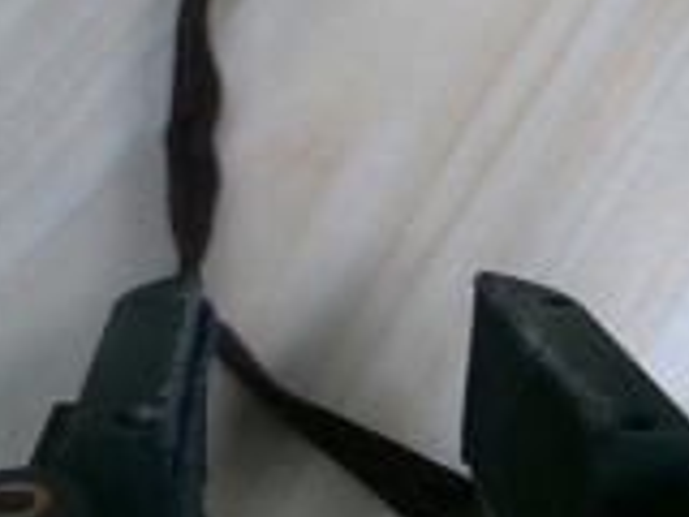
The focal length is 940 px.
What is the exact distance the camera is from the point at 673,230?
5.19 inches

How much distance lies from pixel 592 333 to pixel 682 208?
0.179 ft

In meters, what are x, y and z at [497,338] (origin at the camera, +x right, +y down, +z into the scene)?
(0.014, 0.008, 0.091)

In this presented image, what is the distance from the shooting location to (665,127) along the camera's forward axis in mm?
134

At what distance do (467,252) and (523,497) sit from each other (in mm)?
49

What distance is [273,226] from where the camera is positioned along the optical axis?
125mm

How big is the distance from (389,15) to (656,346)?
58 mm

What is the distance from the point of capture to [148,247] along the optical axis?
0.12 meters

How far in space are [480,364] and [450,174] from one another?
0.04m

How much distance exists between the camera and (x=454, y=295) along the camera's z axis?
4.99 inches

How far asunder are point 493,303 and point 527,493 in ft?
0.06

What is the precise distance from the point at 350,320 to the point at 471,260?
0.060ft

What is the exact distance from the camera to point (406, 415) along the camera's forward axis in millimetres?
123

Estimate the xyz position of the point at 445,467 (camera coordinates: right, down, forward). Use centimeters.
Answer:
(1.3, 2.7, 12.2)

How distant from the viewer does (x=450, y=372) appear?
12.5cm

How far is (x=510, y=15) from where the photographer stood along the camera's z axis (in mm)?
134

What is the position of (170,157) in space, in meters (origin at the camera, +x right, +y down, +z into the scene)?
(-0.023, -0.013, 0.123)

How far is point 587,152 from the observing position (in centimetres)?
13.2
